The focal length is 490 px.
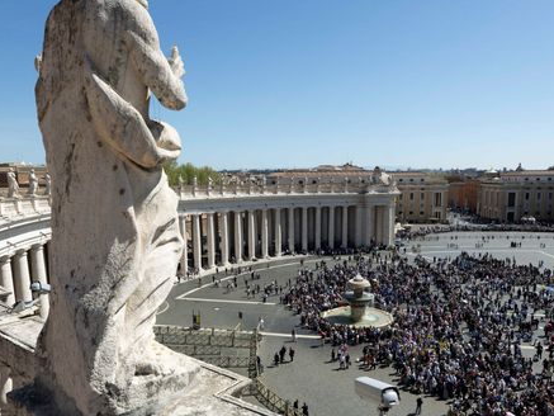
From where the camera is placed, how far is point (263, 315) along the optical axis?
104ft

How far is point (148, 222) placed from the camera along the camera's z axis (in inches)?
137

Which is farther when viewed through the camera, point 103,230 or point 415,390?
point 415,390

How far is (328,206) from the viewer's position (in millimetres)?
60484

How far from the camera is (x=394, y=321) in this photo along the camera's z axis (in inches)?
1139

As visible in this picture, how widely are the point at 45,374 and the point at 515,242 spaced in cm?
6467

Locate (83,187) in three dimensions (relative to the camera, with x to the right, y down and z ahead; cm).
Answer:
(-130, -13, 343)

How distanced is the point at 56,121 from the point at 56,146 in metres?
0.18

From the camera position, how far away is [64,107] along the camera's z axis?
355 cm

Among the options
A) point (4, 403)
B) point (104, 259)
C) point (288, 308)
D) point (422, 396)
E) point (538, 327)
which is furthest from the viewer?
point (288, 308)

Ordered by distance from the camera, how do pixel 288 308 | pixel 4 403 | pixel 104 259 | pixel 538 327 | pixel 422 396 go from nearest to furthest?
pixel 104 259, pixel 4 403, pixel 422 396, pixel 538 327, pixel 288 308

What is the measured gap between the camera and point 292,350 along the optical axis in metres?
23.9

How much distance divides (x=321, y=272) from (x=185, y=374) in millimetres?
41320

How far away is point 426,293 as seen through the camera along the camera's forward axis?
34272 millimetres

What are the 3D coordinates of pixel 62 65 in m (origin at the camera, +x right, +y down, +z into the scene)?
(-1.45, -0.97, 3.51)

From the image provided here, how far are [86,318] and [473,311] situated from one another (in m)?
29.6

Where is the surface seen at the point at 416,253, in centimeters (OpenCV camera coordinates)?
(1634, 531, 5531)

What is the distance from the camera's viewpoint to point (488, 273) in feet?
130

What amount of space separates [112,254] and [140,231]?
231 millimetres

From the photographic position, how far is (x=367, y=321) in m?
29.1

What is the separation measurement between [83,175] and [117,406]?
61.6 inches

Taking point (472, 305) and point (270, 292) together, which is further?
point (270, 292)

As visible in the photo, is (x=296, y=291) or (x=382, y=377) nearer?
(x=382, y=377)
